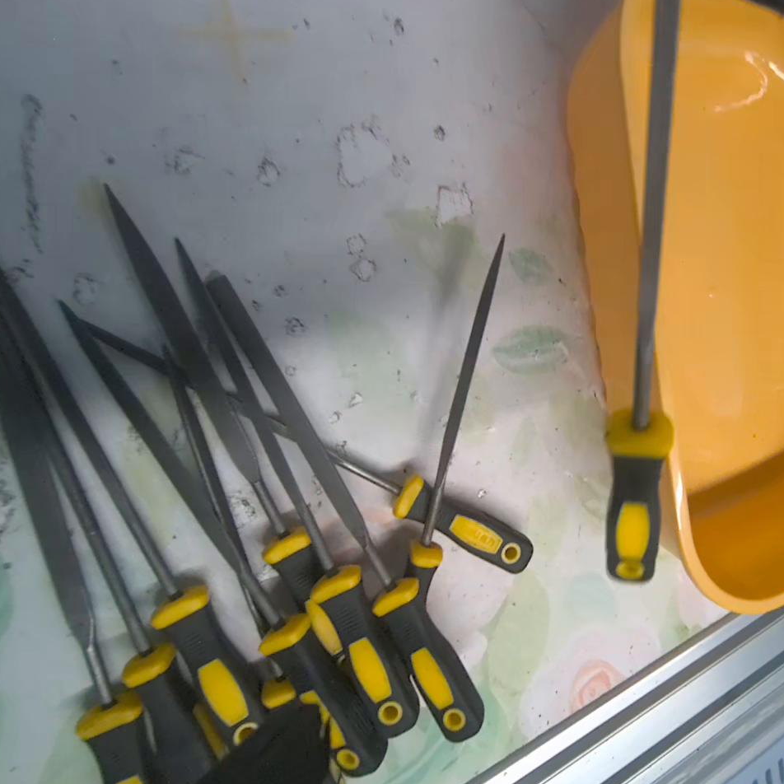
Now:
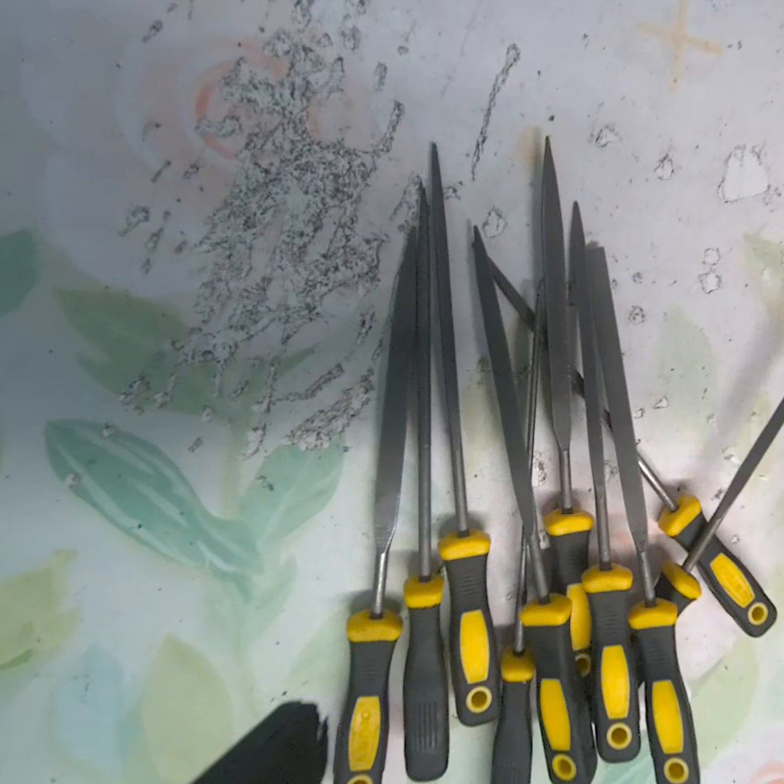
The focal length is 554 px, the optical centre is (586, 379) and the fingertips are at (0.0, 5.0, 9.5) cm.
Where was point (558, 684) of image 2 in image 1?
[315, 694]
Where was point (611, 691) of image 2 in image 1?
[369, 679]
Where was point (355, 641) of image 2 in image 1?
[89, 738]
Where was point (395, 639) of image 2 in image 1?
[137, 718]
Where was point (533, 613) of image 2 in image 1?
[269, 641]
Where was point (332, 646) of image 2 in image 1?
[78, 747]
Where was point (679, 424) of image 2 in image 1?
[382, 413]
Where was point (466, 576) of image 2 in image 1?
[189, 635]
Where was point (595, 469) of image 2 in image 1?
[289, 489]
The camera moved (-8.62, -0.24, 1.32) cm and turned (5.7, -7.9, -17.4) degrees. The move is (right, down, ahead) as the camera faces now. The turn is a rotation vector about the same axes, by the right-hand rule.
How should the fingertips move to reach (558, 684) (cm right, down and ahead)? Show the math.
In image 1: (315, 694)
Lens distortion: small
Without the rotation = (315, 694) rotated by (-5.7, 7.9, 17.4) degrees = (305, 660)
Shift in x = 305 - 558 = -253 px
Pixels from centre = 305 - 586 = -281 px
Depth = (focal length * move right - pixels from centre * move ahead) / shift = (554 * (-8.62) - (-281) * 1.32) / (-253) = (-4775.48 - (-370.92)) / (-253) = -4404.56 / (-253) = 17.4 cm
Right of the camera: about -0.9 cm
Down from the camera: about 8.9 cm
Offset = (right, down, depth) - fingertips = (-0.9, 8.9, 17.4) - (0.0, 5.0, 9.5) = (-0.9, 3.9, 7.9) cm
Would the fingertips close on that exact spot? no
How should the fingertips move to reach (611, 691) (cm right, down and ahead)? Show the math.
In image 1: (369, 679)
Lens distortion: small
Without the rotation = (369, 679) rotated by (-5.7, 7.9, 17.4) degrees = (357, 665)
Shift in x = 357 - 611 = -254 px
Pixels from centre = 357 - 586 = -229 px
Depth = (focal length * move right - pixels from centre * move ahead) / shift = (554 * (-8.62) - (-229) * 1.32) / (-254) = (-4775.48 - (-302.28)) / (-254) = -4473.2 / (-254) = 17.6 cm
Right of the camera: about 0.8 cm
Down from the camera: about 9.2 cm
Offset = (right, down, depth) - fingertips = (0.8, 9.2, 17.6) - (0.0, 5.0, 9.5) = (0.8, 4.2, 8.1) cm
Would the fingertips close on that exact spot? no
